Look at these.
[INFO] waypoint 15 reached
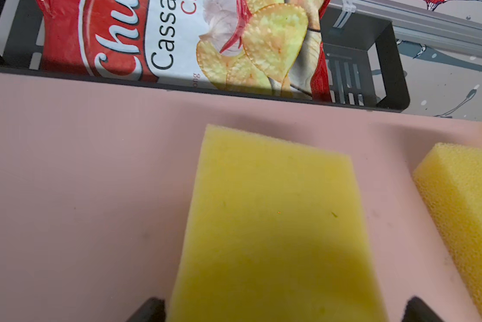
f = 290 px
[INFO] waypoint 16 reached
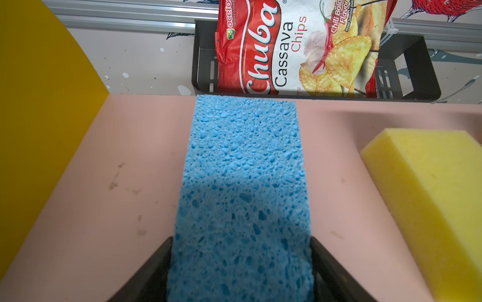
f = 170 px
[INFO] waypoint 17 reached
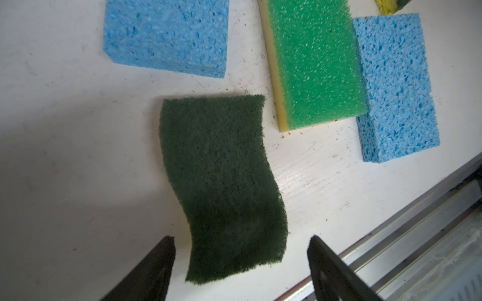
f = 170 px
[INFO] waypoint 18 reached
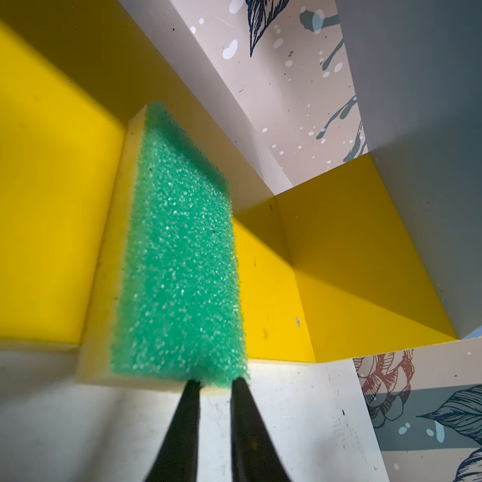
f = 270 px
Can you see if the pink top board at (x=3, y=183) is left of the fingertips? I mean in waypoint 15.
Yes

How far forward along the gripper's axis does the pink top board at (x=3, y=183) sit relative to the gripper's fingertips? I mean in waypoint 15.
3.9 centimeters more.

